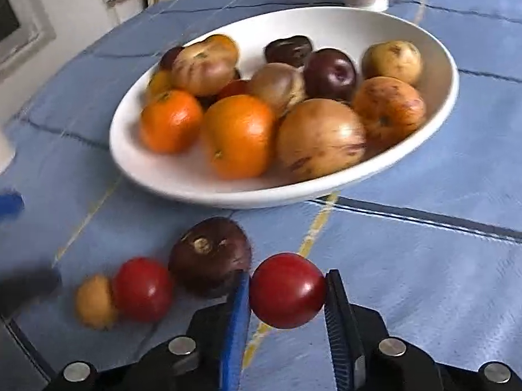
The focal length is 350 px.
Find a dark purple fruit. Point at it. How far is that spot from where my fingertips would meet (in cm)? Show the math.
Where the fingertips would meet: pixel (291, 288), depth: about 12.9 cm
Dark purple fruit: pixel (205, 260), depth: about 16.0 cm
Forward = object depth - fingertip depth = 16.0 - 12.9 = 3.1 cm
Right of the fingertips: about -4.0 cm
Down from the fingertips: about -0.5 cm
Straight-line distance = sqrt(forward^2 + right^2 + down^2) = sqrt(3.1^2 + (-4.0)^2 + (-0.5)^2) = 5.1 cm
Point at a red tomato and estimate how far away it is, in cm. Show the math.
Location: (287, 285)
Opposite edges: (254, 273), (319, 310)
Apparent span = sqrt((319 - 254)^2 + (310 - 273)^2) = 75 px
Actual span: about 2.6 cm
Depth = focal length * actual span / apparent span = 350 * 2.6 / 75 = 12.1 cm
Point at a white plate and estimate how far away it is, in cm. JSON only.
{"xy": [183, 177], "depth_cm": 21.6}
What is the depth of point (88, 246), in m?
0.207
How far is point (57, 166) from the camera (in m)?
0.286
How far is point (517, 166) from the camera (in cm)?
18.5
